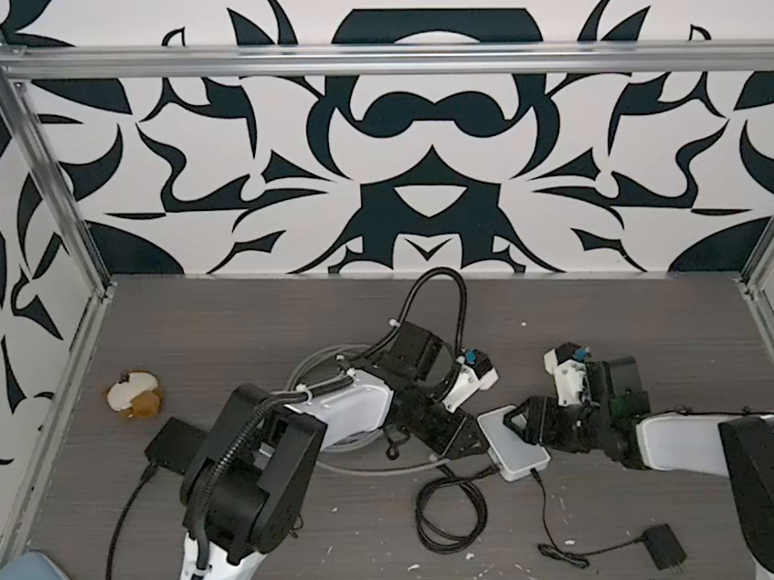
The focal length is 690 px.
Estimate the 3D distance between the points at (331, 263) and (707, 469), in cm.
79.1
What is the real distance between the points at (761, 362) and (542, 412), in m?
0.471
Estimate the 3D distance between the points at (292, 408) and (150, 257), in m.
0.740
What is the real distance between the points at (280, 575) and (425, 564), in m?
0.191
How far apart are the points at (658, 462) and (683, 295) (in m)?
0.617
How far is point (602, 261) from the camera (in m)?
1.272
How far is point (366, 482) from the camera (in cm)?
97.7
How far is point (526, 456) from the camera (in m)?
0.990
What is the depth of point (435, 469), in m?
0.988
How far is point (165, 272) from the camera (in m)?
1.277
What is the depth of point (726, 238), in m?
1.230
